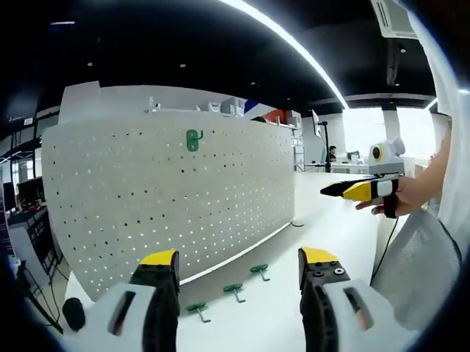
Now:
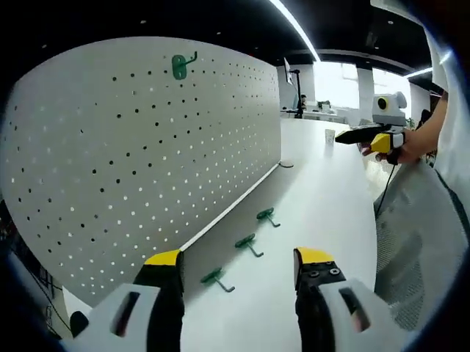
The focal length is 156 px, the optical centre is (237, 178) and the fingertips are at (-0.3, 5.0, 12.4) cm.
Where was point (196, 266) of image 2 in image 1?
[186, 298]
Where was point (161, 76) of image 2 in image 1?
[177, 147]
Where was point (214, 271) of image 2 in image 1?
[198, 304]
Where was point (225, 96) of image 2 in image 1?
[234, 164]
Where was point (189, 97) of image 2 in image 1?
[201, 166]
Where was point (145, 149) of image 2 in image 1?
[160, 202]
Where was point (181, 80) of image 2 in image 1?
[193, 152]
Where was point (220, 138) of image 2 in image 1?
[226, 201]
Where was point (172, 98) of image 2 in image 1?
[185, 167]
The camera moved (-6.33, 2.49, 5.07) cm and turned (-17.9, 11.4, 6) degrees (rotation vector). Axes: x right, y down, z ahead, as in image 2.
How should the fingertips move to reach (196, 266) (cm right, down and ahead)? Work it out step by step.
In image 1: (186, 298)
Lens distortion: too large to triangulate
Estimated depth ≈ 23.5 cm
Right of the camera ≈ -7.2 cm
Down from the camera ≈ 15.4 cm
Offset = (right, down, depth) - fingertips = (-7.2, 15.4, 23.5) - (-0.3, 5.0, 12.4) = (-6.9, 10.4, 11.1) cm
Would closing now pinch that exact spot? no
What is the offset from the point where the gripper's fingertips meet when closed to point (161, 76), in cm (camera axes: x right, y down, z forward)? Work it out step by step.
In image 1: (177, 147)
Lens distortion: too large to triangulate
Estimated depth ≈ 16.5 cm
Right of the camera ≈ -10.7 cm
Down from the camera ≈ -14.4 cm
Offset = (right, down, depth) - fingertips = (-10.7, -14.4, 16.5) - (-0.3, 5.0, 12.4) = (-10.4, -19.4, 4.1) cm
Would closing now pinch that exact spot? no
